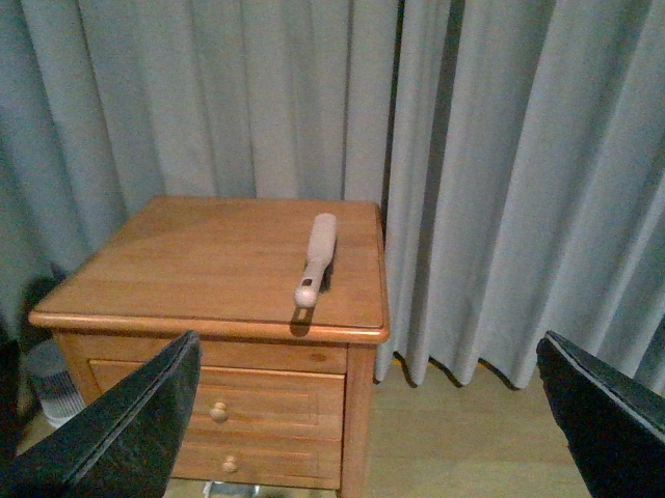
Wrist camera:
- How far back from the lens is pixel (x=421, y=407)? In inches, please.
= 40.6
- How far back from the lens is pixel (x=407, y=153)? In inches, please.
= 29.9
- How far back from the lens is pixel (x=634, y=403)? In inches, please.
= 2.9
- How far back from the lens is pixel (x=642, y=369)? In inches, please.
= 42.7
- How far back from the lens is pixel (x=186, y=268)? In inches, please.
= 24.7
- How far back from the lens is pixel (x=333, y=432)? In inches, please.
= 25.2
